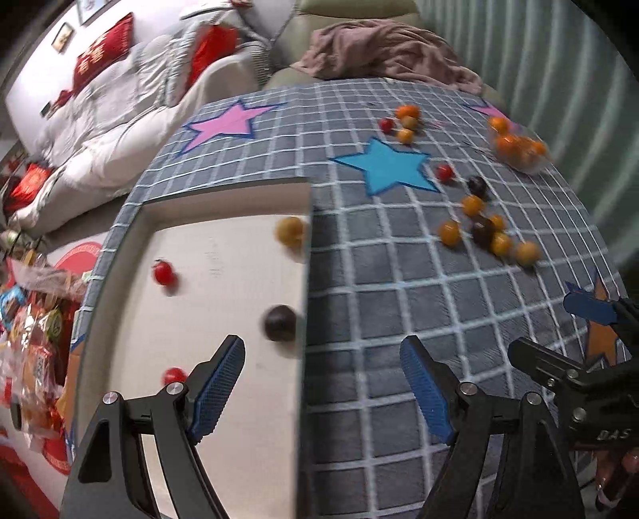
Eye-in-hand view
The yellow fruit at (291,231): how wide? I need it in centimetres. About 2.3 centimetres across.
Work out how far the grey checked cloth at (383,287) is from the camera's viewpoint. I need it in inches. Approximately 7.4 inches.
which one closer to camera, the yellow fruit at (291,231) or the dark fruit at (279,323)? The dark fruit is in front.
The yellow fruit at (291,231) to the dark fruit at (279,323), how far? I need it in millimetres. I'd say 76 millimetres.
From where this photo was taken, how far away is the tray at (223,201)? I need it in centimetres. Depth: 23.1 centimetres.
